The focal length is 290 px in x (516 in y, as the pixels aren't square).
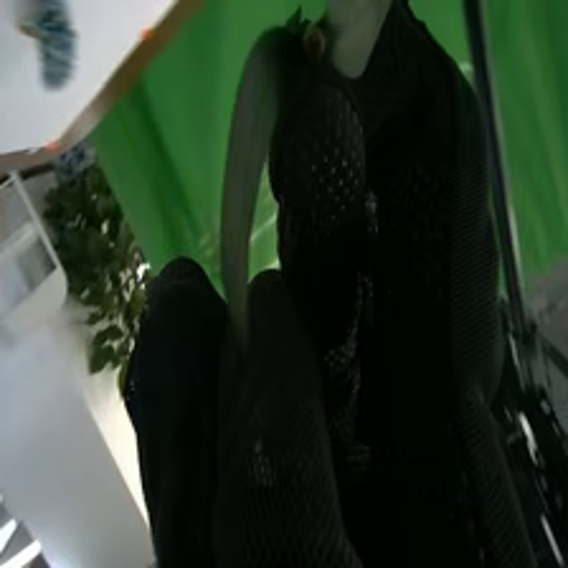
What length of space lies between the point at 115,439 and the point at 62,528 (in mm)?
672

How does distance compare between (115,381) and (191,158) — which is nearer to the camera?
(191,158)

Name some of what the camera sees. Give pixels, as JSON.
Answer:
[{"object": "grey-green leaf", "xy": [242, 178]}]

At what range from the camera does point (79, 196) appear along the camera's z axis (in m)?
2.442

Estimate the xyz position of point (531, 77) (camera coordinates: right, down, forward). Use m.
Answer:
(0.977, -0.460, 1.135)

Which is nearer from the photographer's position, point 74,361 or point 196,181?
point 196,181

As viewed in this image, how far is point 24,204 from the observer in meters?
2.158

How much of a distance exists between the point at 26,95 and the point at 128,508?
2.875 meters

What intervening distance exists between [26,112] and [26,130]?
0.086 feet

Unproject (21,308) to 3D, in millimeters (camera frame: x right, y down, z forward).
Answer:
(-2065, 115, 2211)

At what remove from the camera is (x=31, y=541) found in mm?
2537

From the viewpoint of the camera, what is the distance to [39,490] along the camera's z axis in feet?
8.036

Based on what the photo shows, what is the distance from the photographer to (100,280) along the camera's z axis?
8.229 feet

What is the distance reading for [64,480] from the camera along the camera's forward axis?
8.024 feet

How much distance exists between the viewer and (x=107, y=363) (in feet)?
8.364

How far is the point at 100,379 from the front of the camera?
249.8cm

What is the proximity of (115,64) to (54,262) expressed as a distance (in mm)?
2615
